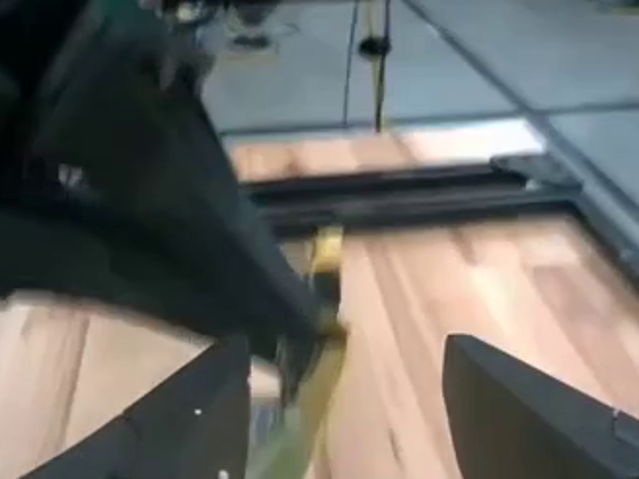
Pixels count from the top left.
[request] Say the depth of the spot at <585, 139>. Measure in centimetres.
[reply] 253.7 centimetres
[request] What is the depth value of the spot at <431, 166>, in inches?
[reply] 22.7 inches
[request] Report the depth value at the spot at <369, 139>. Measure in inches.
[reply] 25.8 inches
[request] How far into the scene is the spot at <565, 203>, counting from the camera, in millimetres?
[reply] 534 millimetres
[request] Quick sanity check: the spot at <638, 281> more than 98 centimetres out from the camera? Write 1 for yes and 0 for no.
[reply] 0
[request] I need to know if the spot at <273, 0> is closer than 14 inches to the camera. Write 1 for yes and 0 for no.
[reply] 0
